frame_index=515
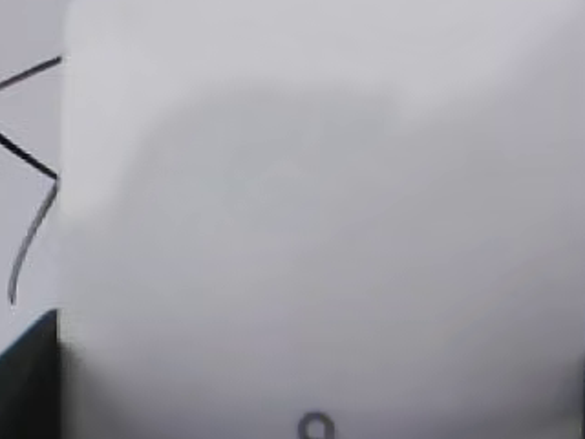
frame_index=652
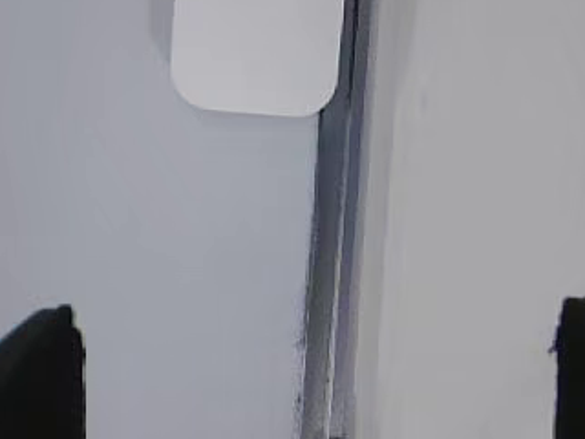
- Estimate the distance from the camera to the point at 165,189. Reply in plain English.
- The depth of the point at 165,189 is 14.1 inches.
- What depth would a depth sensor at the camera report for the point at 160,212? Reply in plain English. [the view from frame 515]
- Seen from the camera, the point at 160,212 lies at a depth of 4.0 inches.
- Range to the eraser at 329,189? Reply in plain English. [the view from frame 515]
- Measured from the camera, the eraser at 329,189 is 3.9 inches away.
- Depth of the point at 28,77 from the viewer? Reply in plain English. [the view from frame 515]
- The distance between the lens and the point at 28,77 is 9.5 inches.
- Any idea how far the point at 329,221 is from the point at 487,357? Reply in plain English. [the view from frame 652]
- distance from the point at 329,221 to the point at 487,357 is roughly 3.3 inches
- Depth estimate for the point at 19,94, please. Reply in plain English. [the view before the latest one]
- The range from the camera to the point at 19,94 is 9.5 inches.
